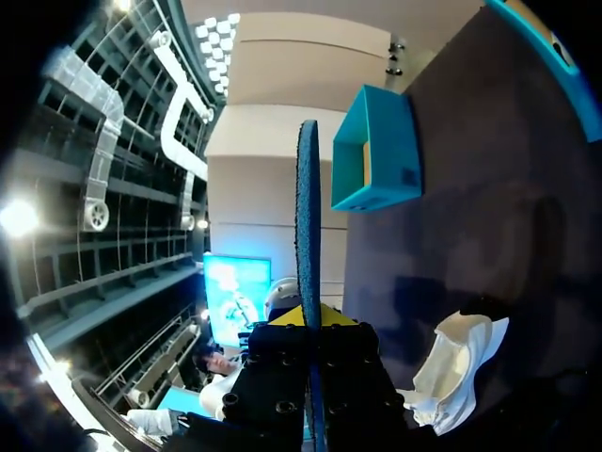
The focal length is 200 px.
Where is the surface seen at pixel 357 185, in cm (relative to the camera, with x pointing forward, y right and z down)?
(77.2, 17.7, -18.8)

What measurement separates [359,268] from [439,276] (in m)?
0.469

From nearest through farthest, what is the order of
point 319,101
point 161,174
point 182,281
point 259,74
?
point 259,74 → point 319,101 → point 161,174 → point 182,281

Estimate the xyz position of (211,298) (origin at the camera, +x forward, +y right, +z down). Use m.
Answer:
(1.644, -0.987, 0.635)

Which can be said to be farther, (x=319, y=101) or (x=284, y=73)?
(x=319, y=101)

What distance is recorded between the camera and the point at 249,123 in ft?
5.516

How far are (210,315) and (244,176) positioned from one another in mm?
1409

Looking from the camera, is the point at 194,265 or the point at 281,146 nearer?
the point at 281,146

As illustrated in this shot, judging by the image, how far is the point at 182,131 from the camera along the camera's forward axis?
4411mm

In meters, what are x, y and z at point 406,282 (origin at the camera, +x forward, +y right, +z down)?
(0.461, 0.240, 0.132)

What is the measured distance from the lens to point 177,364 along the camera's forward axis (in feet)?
13.486

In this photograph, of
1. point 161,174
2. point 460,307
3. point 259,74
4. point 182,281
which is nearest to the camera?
point 460,307

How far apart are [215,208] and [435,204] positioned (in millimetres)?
1915

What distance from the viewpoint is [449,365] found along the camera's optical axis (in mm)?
222

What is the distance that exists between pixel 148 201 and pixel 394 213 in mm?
5909

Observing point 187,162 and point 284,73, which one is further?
point 187,162

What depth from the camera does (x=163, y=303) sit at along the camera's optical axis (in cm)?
428.3

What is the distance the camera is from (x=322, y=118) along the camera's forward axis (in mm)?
1845

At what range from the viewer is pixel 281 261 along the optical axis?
2.056 meters

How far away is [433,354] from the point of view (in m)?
0.219

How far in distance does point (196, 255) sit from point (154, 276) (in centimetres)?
180.6

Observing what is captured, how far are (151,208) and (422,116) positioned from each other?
615.2 cm

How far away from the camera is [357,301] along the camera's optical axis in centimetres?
78.8
